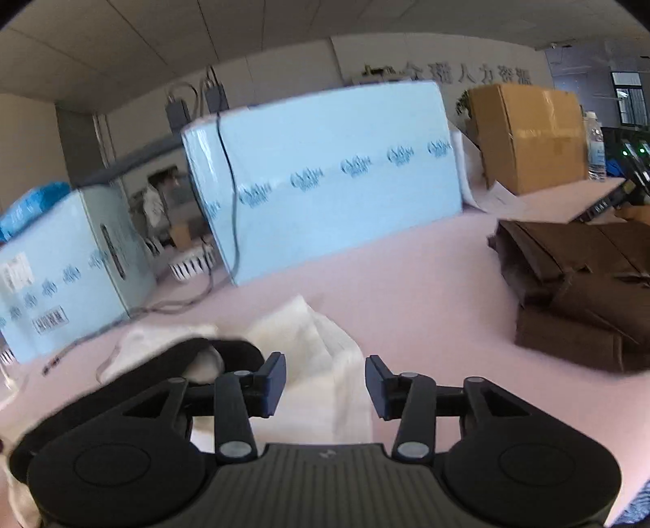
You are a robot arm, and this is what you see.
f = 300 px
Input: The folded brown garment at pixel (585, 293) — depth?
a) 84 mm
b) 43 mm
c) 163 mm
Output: c
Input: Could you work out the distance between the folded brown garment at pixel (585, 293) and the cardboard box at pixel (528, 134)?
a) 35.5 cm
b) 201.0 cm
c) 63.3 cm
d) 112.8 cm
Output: c
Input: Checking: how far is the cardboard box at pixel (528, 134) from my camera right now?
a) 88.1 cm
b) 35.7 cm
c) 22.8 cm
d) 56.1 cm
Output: d
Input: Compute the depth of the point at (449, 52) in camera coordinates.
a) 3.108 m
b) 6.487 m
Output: a
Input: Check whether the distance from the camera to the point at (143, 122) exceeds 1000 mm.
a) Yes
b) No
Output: a
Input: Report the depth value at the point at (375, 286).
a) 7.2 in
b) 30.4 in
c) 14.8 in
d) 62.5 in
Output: c
